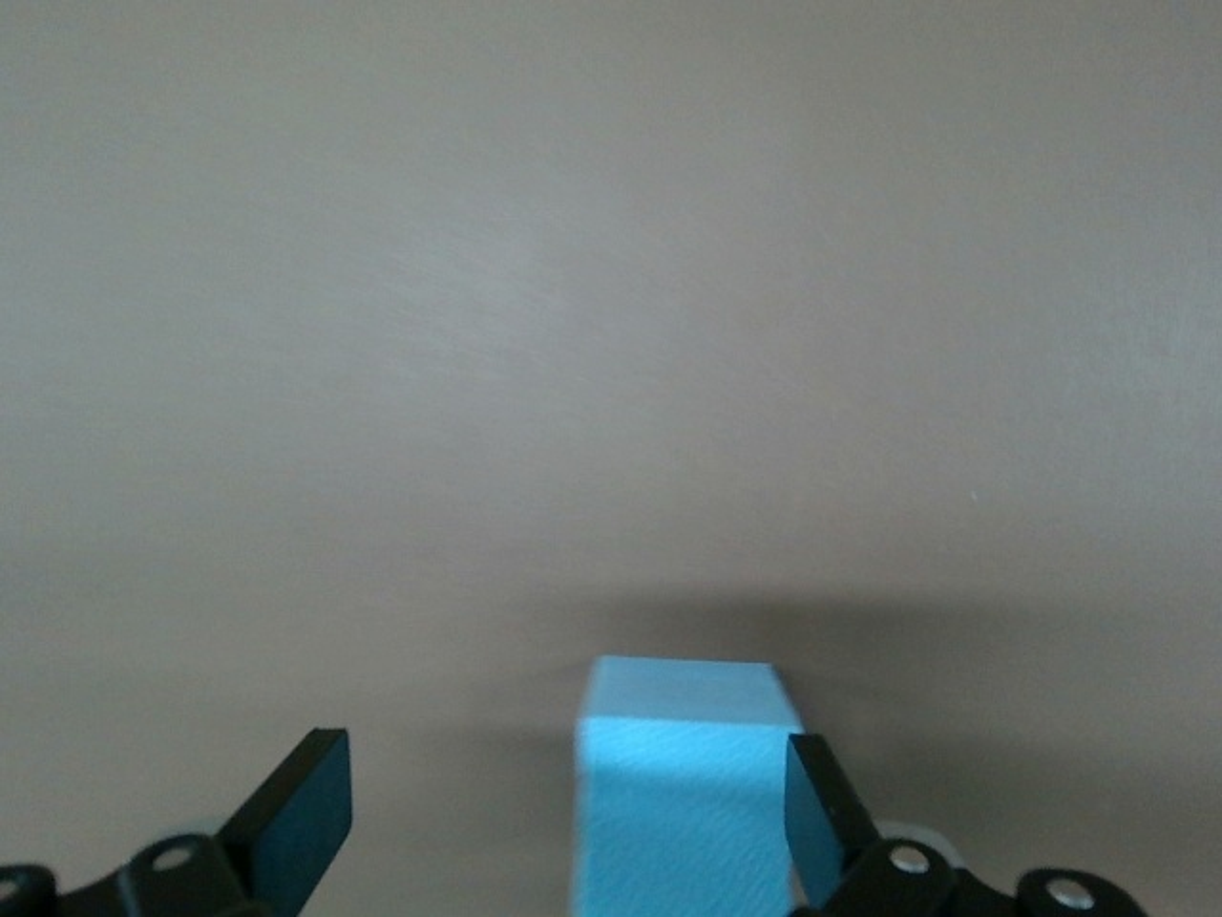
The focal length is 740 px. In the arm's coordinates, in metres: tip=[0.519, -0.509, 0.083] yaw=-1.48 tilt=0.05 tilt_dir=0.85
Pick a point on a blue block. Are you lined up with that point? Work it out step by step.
Blue block: at (684, 793)
Where the gripper would land: (582, 696)
Error right in the picture ≈ 0.025 m
Error up in the picture ≈ -0.019 m
Picture right, in the arm's axes = (cos(yaw), sin(yaw)) = (cos(-1.48), sin(-1.48)) = (0.091, -0.996)
Picture up, in the arm's axes = (-sin(yaw), cos(yaw)) = (0.996, 0.091)
Move = error right · picture right + error up · picture up = 0.025 · (0.091, -0.996) + (-0.019) · (0.996, 0.091) = (-0.017, -0.027) m
New position = tip + move = (0.519, -0.509) + (-0.017, -0.027) = (0.502, -0.536) m
Distance to move = √((-0.017)² + (-0.027)²) = 0.032 m
Lined up (within 0.02 m)? 0.032 ≥ 0.02, so no
